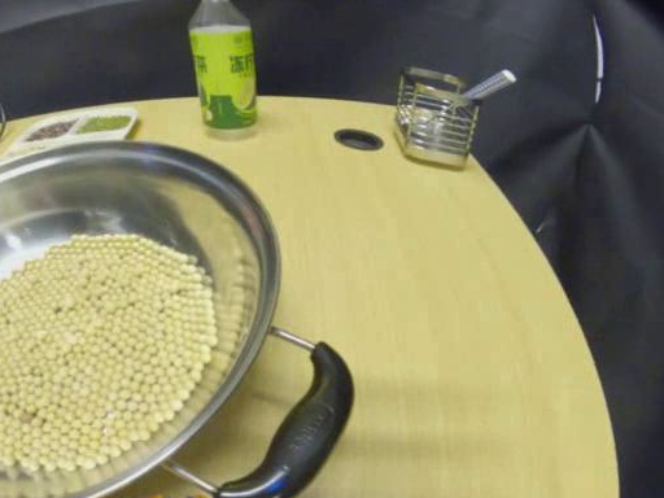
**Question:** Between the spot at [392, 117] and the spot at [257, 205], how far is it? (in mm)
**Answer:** Approximately 435 mm

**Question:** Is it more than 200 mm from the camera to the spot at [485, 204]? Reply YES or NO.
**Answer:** YES

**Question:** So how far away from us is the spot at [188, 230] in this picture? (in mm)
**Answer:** Approximately 241 mm

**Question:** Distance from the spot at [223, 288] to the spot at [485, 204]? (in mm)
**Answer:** Approximately 299 mm

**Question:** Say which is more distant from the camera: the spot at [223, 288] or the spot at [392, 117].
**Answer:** The spot at [392, 117]

